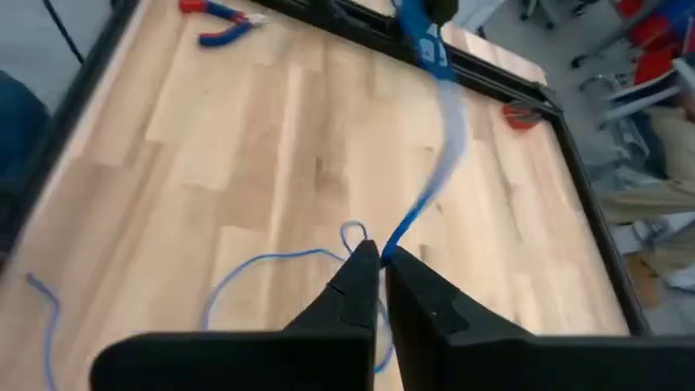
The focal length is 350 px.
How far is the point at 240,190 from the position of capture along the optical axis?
354 mm

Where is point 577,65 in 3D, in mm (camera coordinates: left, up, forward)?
(-1955, 1128, 2984)

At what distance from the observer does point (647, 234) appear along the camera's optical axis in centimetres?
219.5

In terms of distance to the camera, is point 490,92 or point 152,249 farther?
point 490,92

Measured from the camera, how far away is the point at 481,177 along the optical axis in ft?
1.73

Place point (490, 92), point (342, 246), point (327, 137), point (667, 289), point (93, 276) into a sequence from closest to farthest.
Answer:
1. point (93, 276)
2. point (342, 246)
3. point (327, 137)
4. point (490, 92)
5. point (667, 289)

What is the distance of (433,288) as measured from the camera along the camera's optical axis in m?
0.07

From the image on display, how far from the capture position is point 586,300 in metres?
0.50

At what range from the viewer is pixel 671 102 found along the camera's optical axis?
1628 millimetres

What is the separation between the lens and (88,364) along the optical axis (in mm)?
245

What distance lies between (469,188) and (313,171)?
9.35 inches

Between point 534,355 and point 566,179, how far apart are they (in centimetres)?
69.9

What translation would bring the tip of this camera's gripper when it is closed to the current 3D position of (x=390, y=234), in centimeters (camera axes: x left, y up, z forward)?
(-3.7, -2.4, 29.8)

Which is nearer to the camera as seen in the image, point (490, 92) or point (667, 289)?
point (490, 92)

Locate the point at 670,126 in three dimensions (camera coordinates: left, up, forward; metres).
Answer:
(-1.478, 0.325, 1.600)

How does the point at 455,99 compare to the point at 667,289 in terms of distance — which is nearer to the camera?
the point at 455,99

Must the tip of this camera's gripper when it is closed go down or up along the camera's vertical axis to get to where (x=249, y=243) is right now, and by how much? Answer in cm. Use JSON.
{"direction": "down", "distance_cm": 2.6}

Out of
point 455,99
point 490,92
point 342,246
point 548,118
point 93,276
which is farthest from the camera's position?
point 548,118

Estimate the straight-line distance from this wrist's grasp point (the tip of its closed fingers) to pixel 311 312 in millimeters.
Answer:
49

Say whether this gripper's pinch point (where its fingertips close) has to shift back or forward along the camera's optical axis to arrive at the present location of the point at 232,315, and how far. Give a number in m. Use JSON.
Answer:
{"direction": "forward", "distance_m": 0.189}

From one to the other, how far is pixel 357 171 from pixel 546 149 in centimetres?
42.1

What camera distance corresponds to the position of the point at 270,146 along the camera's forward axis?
39.4 cm

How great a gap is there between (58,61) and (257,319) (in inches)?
49.83

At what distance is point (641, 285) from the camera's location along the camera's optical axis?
1.86 meters

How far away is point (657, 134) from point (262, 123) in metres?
2.00

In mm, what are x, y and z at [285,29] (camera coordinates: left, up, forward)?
(90, 236, 493)

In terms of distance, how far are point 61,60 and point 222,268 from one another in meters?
1.23
